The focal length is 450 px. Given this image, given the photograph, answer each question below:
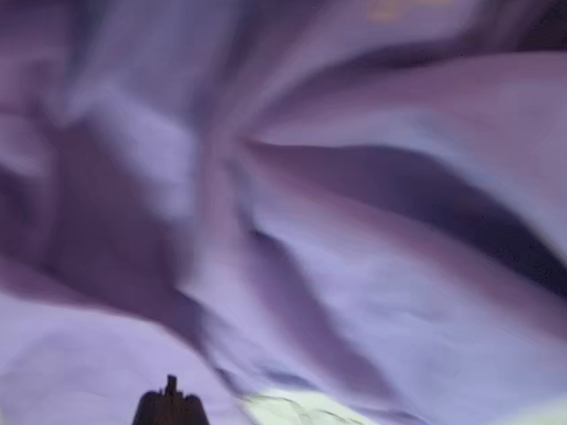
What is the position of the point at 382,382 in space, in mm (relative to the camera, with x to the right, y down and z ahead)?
(27, 47, 155)

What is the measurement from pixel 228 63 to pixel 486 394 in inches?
4.39

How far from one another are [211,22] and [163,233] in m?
0.065

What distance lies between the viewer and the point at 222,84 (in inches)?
5.00

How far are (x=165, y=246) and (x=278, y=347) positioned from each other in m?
0.045

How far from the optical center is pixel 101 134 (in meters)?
0.128

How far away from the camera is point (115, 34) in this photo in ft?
0.377

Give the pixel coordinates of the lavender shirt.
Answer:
(388, 185)

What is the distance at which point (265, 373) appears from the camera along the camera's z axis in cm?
16.7

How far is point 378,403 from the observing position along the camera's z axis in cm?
15.5

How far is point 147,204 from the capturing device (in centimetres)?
14.2

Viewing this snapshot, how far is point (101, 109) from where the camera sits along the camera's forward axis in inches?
4.90

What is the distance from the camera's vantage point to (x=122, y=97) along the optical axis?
0.408ft

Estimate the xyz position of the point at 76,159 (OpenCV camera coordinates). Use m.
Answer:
(-0.063, -0.015, 0.128)
